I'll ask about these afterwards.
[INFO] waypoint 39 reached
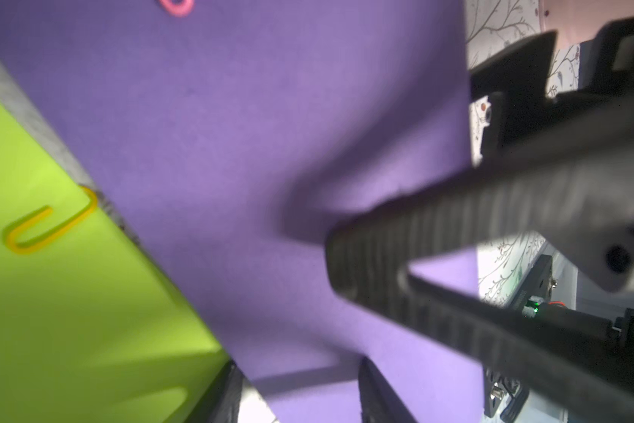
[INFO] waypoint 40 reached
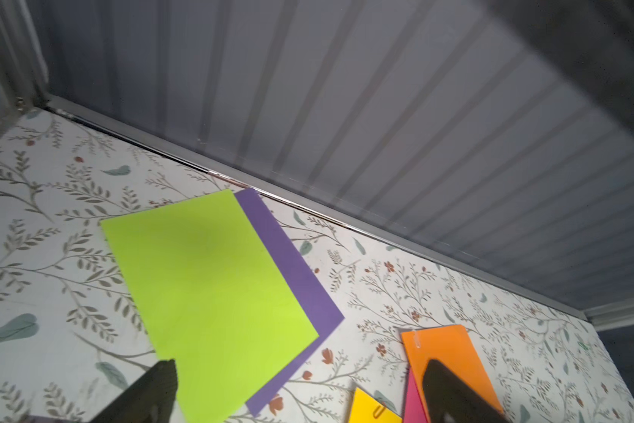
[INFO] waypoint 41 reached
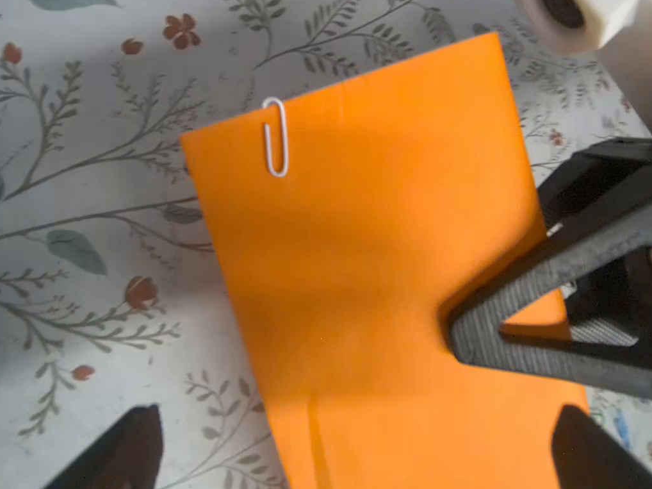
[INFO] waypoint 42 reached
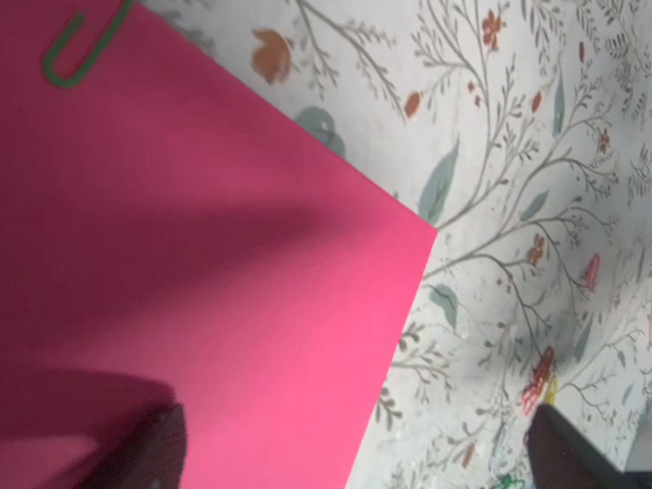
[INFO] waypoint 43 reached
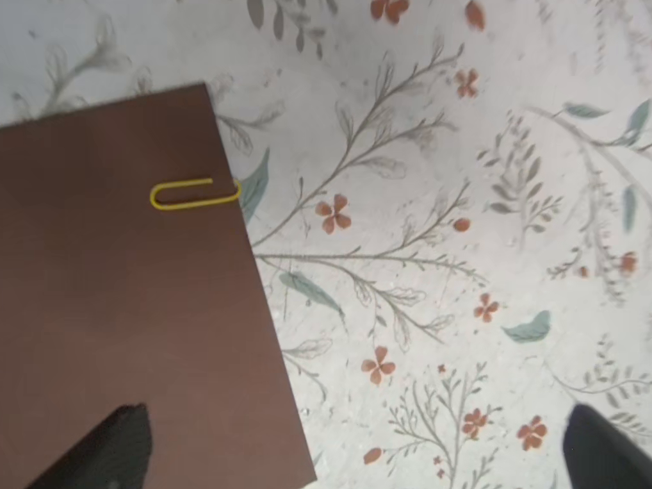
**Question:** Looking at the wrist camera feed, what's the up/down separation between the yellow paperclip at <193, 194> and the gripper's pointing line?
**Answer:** Up 0.018 meters

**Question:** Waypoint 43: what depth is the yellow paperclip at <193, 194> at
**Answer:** 0.148 meters

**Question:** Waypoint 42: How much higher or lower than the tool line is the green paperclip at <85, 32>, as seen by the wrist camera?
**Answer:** Up 0.076 meters

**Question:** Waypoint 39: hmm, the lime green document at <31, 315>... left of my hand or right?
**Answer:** Left

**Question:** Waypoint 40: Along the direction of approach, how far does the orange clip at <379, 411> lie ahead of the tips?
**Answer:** 0.106 meters

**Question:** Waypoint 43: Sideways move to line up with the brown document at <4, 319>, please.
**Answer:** Left 0.107 meters

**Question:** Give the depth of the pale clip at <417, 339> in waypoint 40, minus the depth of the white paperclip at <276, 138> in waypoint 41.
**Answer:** 0.232 meters

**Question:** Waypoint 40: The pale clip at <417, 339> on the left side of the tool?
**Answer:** Nope

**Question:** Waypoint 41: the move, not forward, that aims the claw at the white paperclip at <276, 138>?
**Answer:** Left 0.023 meters and up 0.040 meters

